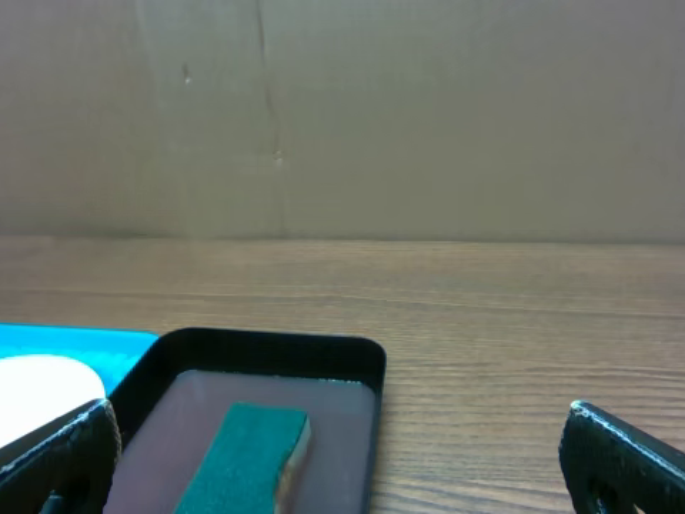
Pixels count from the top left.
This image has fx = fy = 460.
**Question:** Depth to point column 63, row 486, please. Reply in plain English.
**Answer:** I'd say 78 millimeters.

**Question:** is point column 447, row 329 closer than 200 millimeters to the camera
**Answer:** no

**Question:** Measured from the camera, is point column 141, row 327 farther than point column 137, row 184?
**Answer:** no

